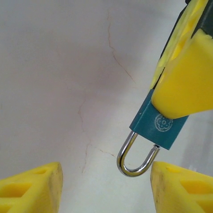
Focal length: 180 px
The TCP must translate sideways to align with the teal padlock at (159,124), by 2.8 cm to the right.
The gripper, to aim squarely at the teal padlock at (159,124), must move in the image up.
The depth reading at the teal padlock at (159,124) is 9.2 cm.
